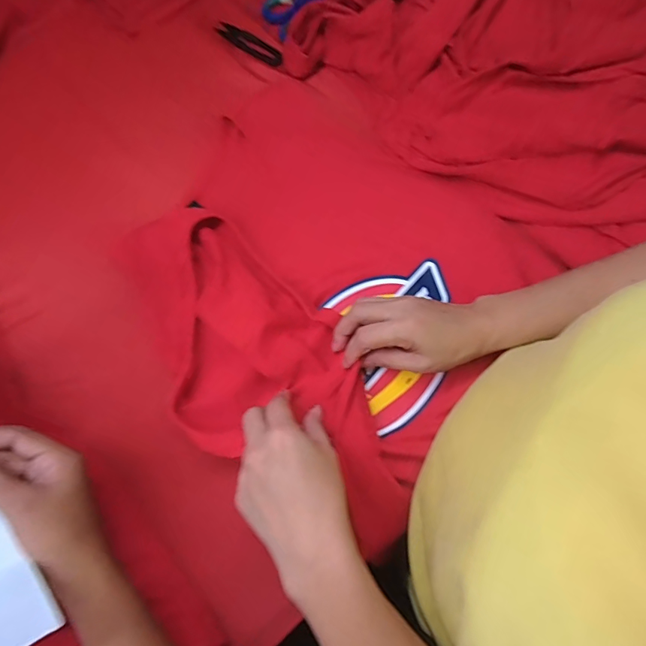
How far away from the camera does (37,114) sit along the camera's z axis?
1.662 feet

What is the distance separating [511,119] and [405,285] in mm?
194

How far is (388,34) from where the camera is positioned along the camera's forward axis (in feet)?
1.477

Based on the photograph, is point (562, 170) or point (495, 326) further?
point (562, 170)

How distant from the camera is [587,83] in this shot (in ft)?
1.323

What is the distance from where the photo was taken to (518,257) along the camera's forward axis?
0.415 meters

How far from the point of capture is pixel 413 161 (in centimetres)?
45.6

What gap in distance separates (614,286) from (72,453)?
1.428 ft

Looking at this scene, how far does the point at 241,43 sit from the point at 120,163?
21.0 cm

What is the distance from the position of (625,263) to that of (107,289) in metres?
0.475

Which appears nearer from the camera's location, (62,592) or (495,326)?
(62,592)

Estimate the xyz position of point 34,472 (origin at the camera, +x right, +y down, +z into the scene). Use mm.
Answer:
(-207, 107, 306)

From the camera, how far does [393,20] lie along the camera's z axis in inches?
17.56

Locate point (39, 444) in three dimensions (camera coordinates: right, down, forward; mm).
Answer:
(-207, 88, 311)

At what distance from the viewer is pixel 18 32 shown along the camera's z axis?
516 mm

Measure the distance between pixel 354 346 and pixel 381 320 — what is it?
0.033m

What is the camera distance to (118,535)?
35.5 cm

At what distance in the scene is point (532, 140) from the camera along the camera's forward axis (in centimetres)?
42.4

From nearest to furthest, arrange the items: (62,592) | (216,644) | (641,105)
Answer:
(62,592)
(216,644)
(641,105)

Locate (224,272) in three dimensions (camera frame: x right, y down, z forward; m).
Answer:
(-0.096, -0.050, 0.418)

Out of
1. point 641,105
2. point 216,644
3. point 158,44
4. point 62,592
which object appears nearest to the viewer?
point 62,592

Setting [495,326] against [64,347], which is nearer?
[495,326]

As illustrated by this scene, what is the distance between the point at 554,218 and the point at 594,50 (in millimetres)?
164
